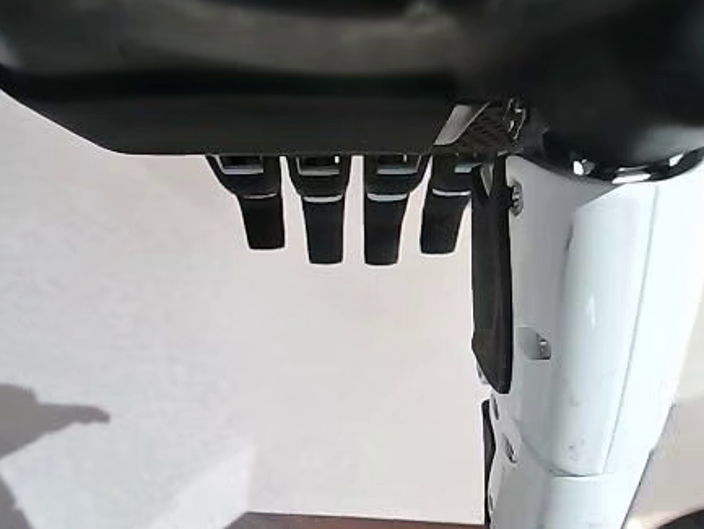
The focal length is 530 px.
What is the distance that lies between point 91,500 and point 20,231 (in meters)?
0.276

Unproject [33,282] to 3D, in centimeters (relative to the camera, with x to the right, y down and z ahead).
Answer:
(-31.8, 1.9, 52.7)

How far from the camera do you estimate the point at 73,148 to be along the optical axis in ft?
1.992

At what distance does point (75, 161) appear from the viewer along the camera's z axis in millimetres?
603

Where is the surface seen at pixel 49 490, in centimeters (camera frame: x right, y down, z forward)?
(-27.8, 20.8, 47.4)

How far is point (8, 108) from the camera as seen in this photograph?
0.572 m

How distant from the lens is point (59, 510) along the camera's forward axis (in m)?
0.474

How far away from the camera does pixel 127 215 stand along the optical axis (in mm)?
624

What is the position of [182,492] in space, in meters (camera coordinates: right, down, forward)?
(-0.182, 0.246, 0.555)

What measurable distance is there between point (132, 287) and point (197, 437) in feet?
0.607

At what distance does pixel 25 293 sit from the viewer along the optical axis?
1.703ft

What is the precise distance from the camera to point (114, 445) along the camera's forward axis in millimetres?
525

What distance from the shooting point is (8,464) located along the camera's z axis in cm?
46.1

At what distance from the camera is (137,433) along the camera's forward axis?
1.785 ft
